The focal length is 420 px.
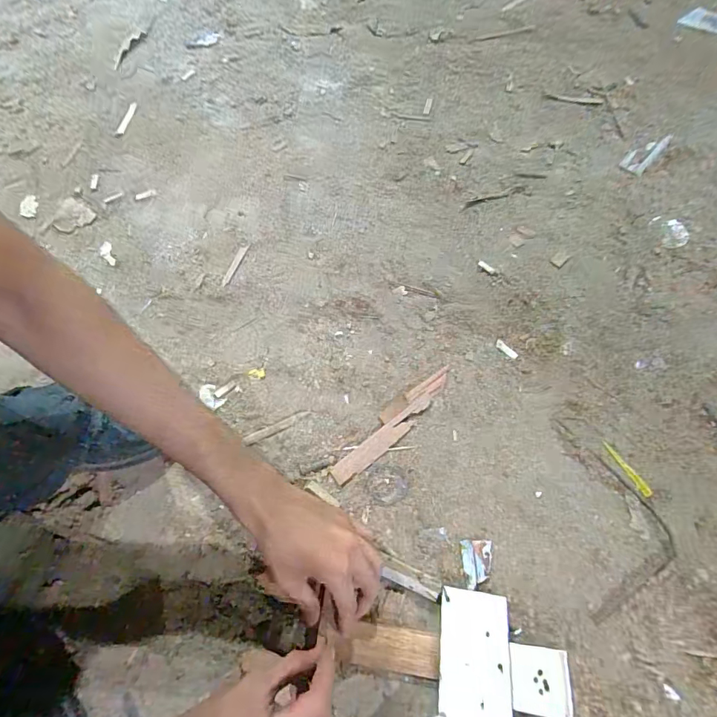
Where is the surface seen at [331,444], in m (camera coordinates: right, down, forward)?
(-0.032, 0.100, 0.494)

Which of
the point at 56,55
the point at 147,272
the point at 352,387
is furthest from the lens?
the point at 56,55

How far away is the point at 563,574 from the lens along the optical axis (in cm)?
42.3

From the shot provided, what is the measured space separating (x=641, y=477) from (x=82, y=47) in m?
1.20

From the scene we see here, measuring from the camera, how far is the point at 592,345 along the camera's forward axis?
0.53 meters

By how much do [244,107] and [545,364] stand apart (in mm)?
665

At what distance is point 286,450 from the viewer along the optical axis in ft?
1.60

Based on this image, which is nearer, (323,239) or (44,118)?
(323,239)

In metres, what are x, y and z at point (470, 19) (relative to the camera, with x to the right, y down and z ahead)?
(0.206, -0.626, 0.781)

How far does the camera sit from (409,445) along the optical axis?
1.600ft

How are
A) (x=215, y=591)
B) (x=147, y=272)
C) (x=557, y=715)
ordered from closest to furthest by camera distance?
(x=557, y=715), (x=215, y=591), (x=147, y=272)

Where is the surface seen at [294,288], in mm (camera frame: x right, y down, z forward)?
(-88, -96, 577)

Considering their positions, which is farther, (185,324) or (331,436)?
(185,324)

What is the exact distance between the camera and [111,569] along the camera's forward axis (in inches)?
17.55

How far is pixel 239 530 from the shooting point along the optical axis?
45.6cm

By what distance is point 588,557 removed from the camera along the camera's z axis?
42.8cm

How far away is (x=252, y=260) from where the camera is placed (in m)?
0.60

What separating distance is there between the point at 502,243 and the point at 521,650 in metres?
0.47

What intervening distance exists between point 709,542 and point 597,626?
149mm

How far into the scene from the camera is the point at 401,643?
402 millimetres

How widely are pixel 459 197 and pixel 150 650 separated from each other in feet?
2.19

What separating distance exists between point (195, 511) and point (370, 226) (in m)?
0.43

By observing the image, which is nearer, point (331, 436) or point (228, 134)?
point (331, 436)
